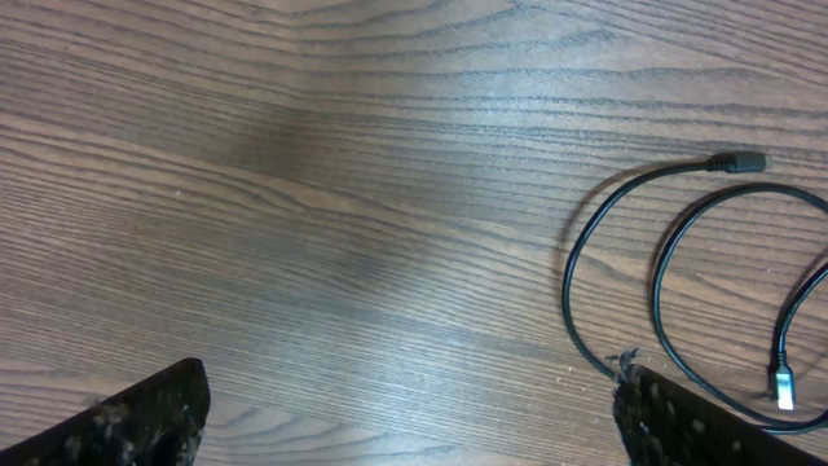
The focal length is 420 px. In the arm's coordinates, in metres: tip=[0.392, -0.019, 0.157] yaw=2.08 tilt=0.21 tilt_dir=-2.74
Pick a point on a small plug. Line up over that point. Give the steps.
Small plug: pixel (740, 161)
Spot straight below the gripper: (408, 222)
Offset right in the image ~ 0.195 m
Offset up in the image ~ 0.040 m
Image right, in the arm's axes = (cos(yaw), sin(yaw)) = (cos(2.08), sin(2.08)) = (-0.487, 0.873)
Image up, in the arm's axes = (-sin(yaw), cos(yaw)) = (-0.873, -0.487)
Move = offset right * image right + offset up * image up = 0.195 * (-0.487, 0.873) + 0.040 * (-0.873, -0.487) = (-0.130, 0.151) m
Target = tip + move = (0.392, -0.019) + (-0.130, 0.151) = (0.262, 0.132) m
Distance to move = sqrt((-0.130)**2 + 0.151**2) = 0.199 m
Lined up before the move (within 0.02 m)? 0.199 >= 0.02, so no
